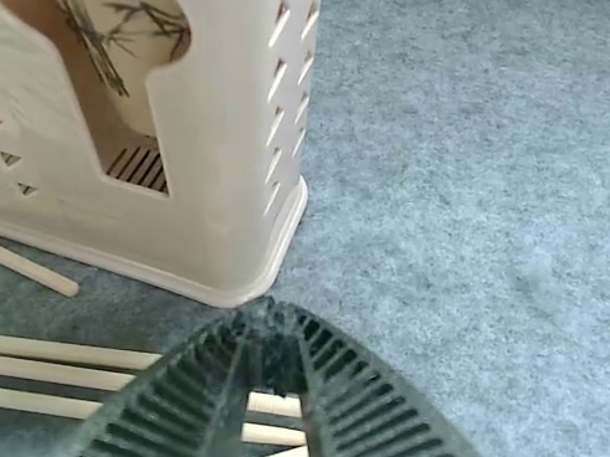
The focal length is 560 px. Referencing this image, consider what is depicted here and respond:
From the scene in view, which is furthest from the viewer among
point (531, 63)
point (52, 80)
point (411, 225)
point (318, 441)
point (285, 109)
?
point (531, 63)

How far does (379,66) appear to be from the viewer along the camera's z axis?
28.9cm

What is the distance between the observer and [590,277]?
0.221m

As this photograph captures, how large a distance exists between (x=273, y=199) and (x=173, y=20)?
0.075m

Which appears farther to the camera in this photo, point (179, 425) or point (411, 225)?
point (411, 225)

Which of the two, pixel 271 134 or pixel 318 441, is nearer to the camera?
pixel 318 441

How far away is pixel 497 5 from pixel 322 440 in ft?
1.028

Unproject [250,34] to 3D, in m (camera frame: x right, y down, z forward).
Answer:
(-0.011, -0.040, 0.114)

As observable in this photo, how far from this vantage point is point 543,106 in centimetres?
27.9

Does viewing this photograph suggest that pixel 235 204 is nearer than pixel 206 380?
No

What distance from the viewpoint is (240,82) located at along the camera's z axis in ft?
0.405

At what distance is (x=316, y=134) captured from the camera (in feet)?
0.846

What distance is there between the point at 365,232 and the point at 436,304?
40 mm

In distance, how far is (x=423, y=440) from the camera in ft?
0.280

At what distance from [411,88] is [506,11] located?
98 mm

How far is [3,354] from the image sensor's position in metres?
0.187

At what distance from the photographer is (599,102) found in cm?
28.3

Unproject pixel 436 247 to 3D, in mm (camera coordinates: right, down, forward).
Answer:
(53, 8, 225)

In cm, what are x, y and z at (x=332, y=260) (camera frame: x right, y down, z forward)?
(1.1, 1.2, 21.9)

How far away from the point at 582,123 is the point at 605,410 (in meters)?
0.144

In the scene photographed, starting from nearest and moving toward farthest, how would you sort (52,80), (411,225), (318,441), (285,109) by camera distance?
(318,441) → (52,80) → (285,109) → (411,225)

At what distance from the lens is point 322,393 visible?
98 millimetres

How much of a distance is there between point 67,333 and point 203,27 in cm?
13.0
